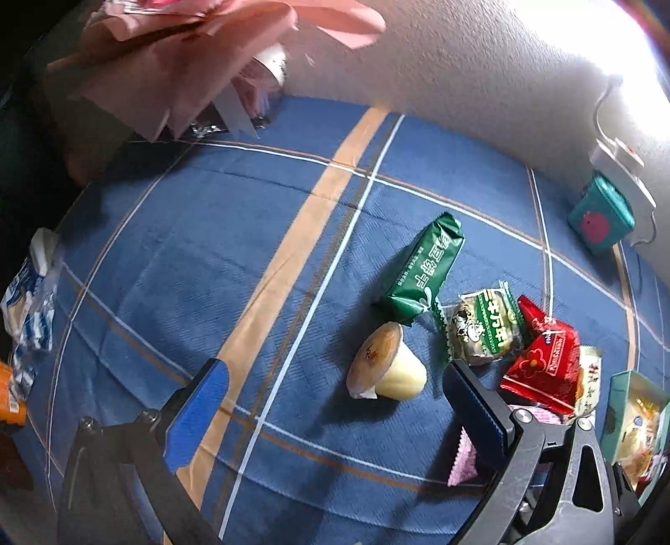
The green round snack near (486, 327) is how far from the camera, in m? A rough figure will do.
Approximately 0.15 m

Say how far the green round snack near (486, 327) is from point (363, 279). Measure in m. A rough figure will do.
Approximately 0.09 m

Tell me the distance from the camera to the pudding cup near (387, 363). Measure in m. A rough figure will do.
Approximately 0.13 m

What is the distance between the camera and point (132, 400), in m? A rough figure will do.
Approximately 0.14 m

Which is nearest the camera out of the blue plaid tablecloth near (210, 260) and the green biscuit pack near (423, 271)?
The green biscuit pack

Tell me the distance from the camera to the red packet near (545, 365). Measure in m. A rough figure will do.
Approximately 0.12 m

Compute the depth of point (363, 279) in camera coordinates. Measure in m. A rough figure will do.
Approximately 0.19 m

